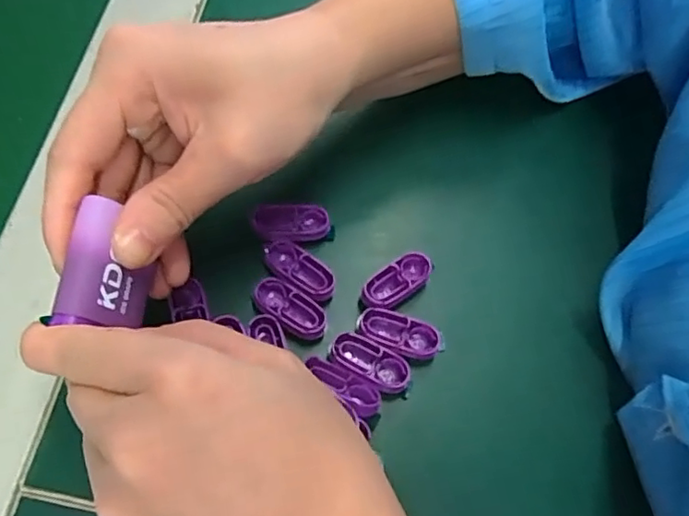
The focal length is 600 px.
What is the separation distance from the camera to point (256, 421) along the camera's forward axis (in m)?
0.148

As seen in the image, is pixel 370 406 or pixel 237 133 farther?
pixel 370 406

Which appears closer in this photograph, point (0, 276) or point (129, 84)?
point (129, 84)

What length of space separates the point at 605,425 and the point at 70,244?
8.29 inches

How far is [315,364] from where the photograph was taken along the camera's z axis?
0.237 meters

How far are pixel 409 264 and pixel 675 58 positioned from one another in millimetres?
139

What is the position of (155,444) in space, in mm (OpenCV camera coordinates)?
(-46, 46, 139)

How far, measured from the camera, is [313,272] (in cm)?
25.6

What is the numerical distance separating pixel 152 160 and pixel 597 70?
214 millimetres

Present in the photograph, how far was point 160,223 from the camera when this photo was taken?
0.197 metres

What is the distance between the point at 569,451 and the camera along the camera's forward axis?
236 mm

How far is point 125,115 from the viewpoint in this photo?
0.628 ft

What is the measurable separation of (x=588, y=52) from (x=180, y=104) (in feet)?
0.657

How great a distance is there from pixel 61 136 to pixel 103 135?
1.4 cm

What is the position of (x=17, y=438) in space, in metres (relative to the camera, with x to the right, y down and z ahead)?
(-0.128, 0.071, 0.217)

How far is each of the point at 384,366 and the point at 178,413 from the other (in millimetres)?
114

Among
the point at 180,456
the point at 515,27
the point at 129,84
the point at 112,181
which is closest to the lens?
the point at 180,456

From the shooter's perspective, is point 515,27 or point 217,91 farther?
point 515,27

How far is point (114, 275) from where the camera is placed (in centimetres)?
19.4

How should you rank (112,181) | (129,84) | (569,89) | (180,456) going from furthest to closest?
(569,89) > (112,181) > (129,84) > (180,456)

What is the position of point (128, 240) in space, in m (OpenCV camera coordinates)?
(-0.072, -0.006, 0.193)

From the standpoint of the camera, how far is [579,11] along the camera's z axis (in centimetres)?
28.6

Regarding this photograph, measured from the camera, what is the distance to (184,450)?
5.52 inches
